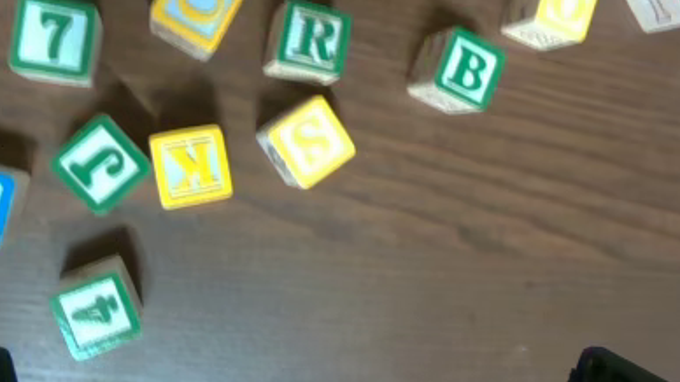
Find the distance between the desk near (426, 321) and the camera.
12.2 inches
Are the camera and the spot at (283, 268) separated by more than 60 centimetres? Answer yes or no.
No
